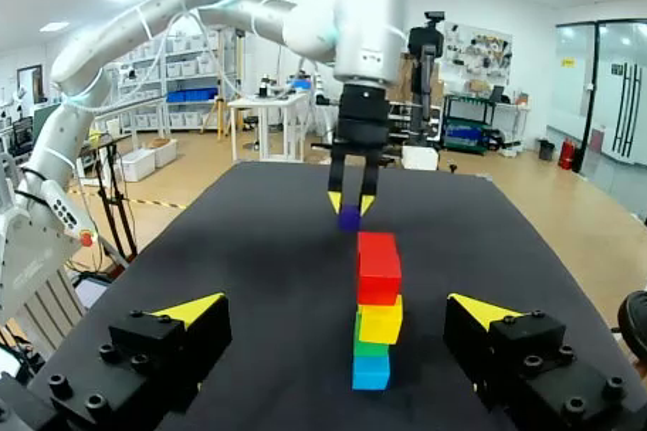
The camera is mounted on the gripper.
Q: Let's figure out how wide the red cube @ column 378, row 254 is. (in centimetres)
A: 3.1 cm.
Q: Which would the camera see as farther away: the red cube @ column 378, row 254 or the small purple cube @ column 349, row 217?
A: The small purple cube.
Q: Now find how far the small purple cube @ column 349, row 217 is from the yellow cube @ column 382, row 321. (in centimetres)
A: 26.3 cm.
